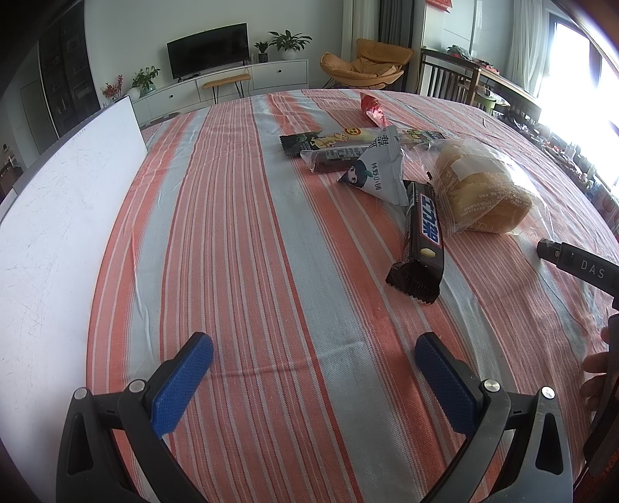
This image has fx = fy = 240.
Given the spot at pixel (169, 110) and the spot at pixel (256, 445), return the one closer to the camera.
a: the spot at pixel (256, 445)
b: the spot at pixel (169, 110)
a

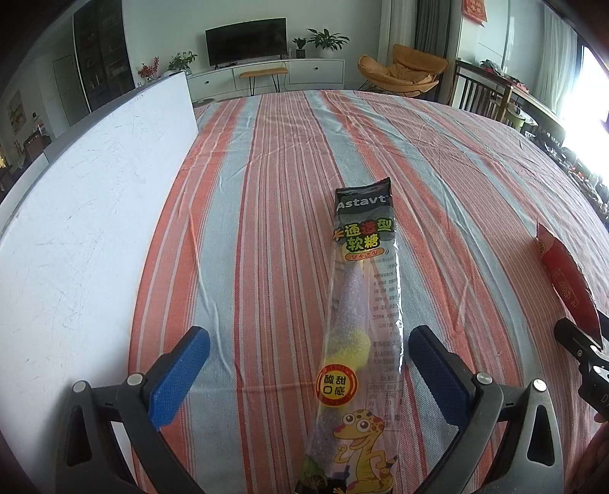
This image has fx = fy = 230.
Given the spot at pixel (386, 231) and the spot at pixel (443, 383), return the one closer to the camera.
a: the spot at pixel (443, 383)
b: the spot at pixel (386, 231)
a

